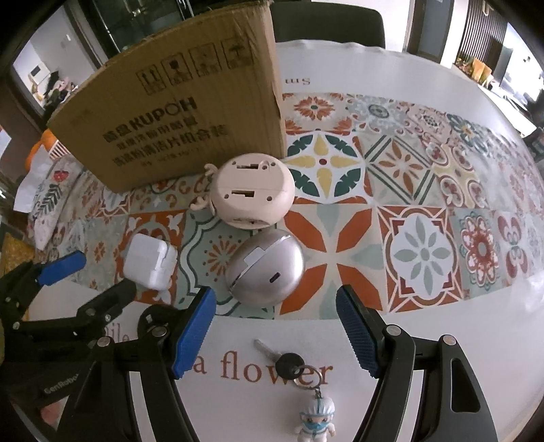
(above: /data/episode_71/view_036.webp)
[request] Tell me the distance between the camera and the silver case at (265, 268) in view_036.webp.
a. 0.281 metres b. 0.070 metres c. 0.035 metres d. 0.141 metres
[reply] d. 0.141 metres
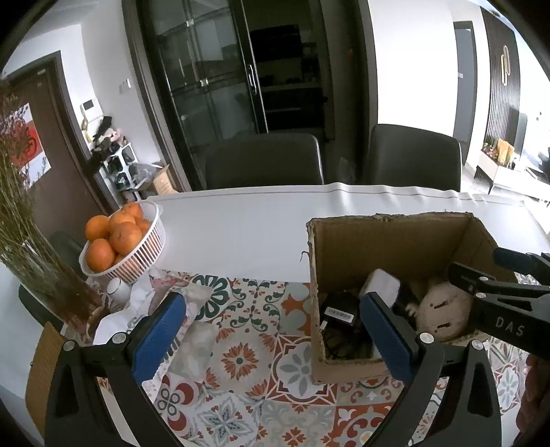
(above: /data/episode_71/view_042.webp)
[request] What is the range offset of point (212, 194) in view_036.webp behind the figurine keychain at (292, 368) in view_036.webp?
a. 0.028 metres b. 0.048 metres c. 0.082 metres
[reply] a. 0.028 metres
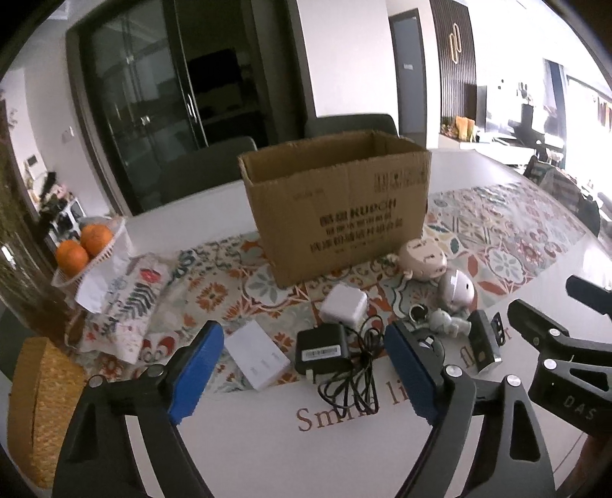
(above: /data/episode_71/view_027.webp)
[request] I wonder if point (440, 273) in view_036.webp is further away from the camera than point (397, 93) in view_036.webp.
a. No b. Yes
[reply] a. No
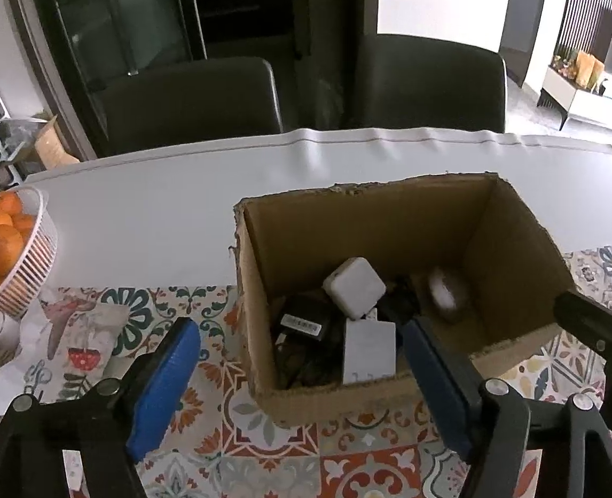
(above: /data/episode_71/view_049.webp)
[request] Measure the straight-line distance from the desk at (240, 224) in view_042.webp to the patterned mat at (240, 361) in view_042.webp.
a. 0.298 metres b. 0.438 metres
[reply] a. 0.298 metres
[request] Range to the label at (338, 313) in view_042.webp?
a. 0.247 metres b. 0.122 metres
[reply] a. 0.247 metres
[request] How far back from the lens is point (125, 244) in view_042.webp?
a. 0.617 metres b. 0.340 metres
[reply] b. 0.340 metres
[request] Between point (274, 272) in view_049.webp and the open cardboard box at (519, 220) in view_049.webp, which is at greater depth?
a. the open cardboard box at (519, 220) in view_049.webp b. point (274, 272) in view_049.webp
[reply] b. point (274, 272) in view_049.webp
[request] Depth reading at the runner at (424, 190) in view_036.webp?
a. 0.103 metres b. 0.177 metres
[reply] b. 0.177 metres
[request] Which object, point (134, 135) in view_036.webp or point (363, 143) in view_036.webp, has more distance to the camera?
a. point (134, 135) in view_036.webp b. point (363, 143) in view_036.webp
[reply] b. point (363, 143) in view_036.webp
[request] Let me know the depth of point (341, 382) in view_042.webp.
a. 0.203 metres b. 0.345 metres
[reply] a. 0.203 metres
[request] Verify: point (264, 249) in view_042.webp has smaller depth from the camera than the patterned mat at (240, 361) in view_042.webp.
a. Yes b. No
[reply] b. No
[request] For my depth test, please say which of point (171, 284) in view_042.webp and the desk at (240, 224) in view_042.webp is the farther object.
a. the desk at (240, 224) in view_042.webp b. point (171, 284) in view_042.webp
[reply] a. the desk at (240, 224) in view_042.webp
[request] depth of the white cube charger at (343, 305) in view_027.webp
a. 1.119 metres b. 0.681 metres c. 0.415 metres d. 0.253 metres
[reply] d. 0.253 metres
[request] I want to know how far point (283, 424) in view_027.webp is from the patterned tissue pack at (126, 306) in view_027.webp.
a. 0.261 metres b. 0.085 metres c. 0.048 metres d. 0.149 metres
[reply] a. 0.261 metres
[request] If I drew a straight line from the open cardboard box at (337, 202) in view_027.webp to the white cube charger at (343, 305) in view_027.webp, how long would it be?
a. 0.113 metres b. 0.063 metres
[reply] a. 0.113 metres
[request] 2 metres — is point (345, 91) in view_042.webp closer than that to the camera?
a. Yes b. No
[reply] a. Yes
